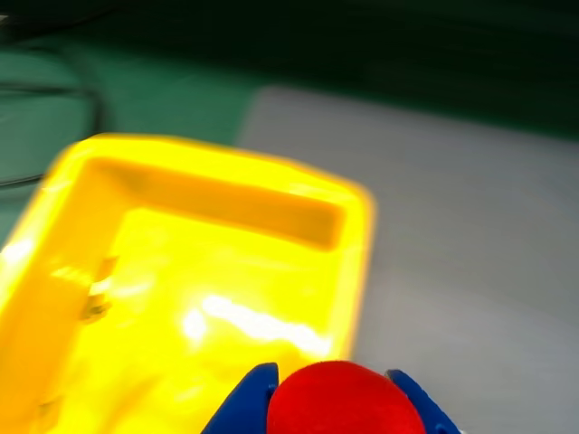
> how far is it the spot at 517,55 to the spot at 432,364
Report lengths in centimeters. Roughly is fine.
22
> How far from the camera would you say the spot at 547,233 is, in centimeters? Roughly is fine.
18
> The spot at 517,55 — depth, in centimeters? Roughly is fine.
22
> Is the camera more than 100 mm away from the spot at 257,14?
yes
